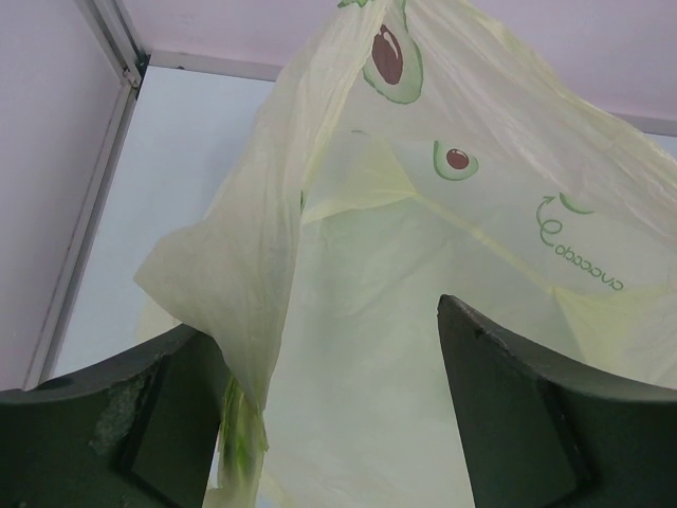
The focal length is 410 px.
Can you tell how far the plastic bag located at [423, 243] is from the camera? (Unit: inches) Number only.
15.9
Distance of point [465, 288] from camera < 20 in? (Y/N)
Y
Find the distance between point [175, 340] and the camera. (Unit: inches) Number only.
4.0
